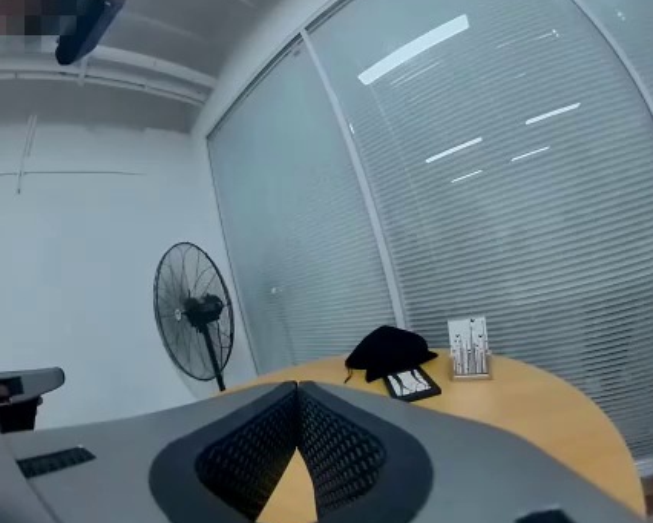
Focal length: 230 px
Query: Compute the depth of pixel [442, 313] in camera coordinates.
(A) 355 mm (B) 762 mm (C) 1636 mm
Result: (B) 762 mm
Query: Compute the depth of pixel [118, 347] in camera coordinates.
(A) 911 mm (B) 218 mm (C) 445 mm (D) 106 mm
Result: (A) 911 mm
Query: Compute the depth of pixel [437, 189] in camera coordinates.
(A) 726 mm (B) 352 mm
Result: (A) 726 mm
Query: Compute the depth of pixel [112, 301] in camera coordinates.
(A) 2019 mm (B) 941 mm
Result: (B) 941 mm
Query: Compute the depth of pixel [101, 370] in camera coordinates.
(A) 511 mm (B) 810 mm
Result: (B) 810 mm
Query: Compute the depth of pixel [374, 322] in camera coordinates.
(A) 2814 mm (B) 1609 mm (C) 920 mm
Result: (C) 920 mm
